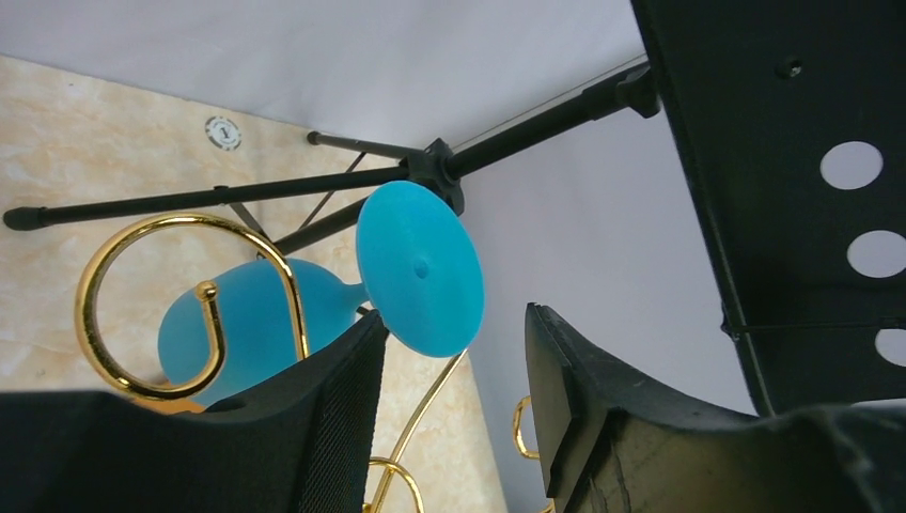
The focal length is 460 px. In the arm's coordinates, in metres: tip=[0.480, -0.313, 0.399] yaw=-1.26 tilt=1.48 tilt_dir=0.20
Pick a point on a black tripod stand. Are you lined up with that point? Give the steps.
Black tripod stand: at (432, 166)
Where the gripper would land if it went straight down: (63, 442)
Gap right in the picture ≈ 0.089 m
Gap up in the picture ≈ 0.185 m
Picture right, in the arm's axes = (cos(yaw), sin(yaw)) = (cos(-1.26), sin(-1.26)) = (0.306, -0.952)
Picture up, in the arm's axes = (-sin(yaw), cos(yaw)) = (0.952, 0.306)
Move = gap right × picture right + gap up × picture up = 0.089 × (0.306, -0.952) + 0.185 × (0.952, 0.306) = (0.203, -0.028) m
Target = tip + move = (0.480, -0.313) + (0.203, -0.028) = (0.683, -0.341) m
Length of the move = √(0.203² + (-0.028)²) = 0.205 m
Lined up (within 0.02 m)? 0.205 ≥ 0.02, so no
